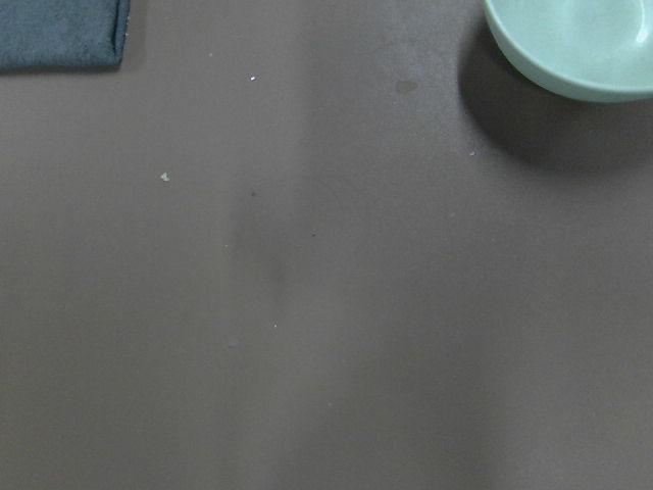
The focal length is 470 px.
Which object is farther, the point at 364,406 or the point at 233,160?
the point at 233,160

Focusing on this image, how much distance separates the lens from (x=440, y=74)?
0.939 feet

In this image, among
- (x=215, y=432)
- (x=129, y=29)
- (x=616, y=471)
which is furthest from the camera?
(x=129, y=29)

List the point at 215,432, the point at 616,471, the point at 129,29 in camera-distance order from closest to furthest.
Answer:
the point at 616,471 → the point at 215,432 → the point at 129,29

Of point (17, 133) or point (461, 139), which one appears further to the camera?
point (17, 133)

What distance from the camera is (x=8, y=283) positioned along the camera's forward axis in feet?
1.06

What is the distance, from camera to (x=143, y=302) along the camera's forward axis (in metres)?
0.31

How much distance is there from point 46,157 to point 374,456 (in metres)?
0.29

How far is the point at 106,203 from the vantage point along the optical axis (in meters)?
0.32

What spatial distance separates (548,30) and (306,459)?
0.29 metres

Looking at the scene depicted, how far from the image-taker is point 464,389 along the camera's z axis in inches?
10.48

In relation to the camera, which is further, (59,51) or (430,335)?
(59,51)

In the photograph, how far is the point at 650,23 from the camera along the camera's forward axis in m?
0.26

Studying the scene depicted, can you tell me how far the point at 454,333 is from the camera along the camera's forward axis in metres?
0.27

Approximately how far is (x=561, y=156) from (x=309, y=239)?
0.505 feet

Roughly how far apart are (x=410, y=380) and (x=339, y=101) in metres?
0.17

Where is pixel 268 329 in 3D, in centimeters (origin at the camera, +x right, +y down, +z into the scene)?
(-3.6, 5.3, 29.0)

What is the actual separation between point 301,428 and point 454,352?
101 millimetres

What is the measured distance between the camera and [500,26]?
23.7 cm

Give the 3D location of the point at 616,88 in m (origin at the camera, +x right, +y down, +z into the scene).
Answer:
(0.135, -0.072, 0.219)

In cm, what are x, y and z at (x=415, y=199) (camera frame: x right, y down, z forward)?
(5.3, -2.6, 28.1)

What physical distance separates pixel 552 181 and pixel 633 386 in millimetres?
119

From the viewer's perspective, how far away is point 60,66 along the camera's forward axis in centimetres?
33.5
